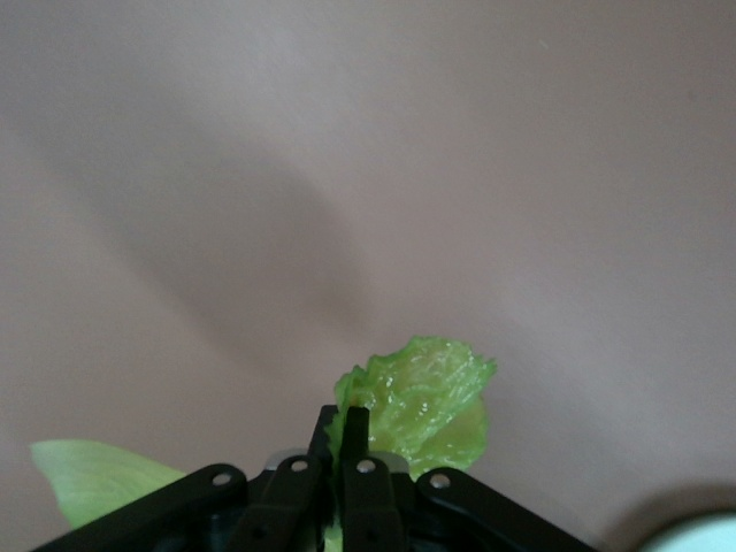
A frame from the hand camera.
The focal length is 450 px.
(1) How far off is the spot at pixel <719, 270> from whoever took this picture? Tell me briefly.
Solution: Somewhere near 318 mm.
(2) Please tell me the depth of the spot at pixel <273, 368> as seen from the camera. Tell me briefly.
Solution: Approximately 336 mm.
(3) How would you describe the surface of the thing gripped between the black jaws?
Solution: It is crinkled and shiny, with a ruffled edge.
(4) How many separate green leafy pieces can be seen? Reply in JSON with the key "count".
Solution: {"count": 2}
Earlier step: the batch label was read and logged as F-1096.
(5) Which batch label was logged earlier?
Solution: F-1096
(6) Is distance camera to the leaf at <420, 403> smaller than 100 mm?
Solution: No.
(7) Distance of the spot at pixel <653, 299> from the lens? Tell me briefly.
Solution: Its depth is about 322 mm.
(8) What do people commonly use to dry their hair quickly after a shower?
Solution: A hair dryer
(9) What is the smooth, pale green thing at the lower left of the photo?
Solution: It looks like a piece of a leaf, probably lettuce.
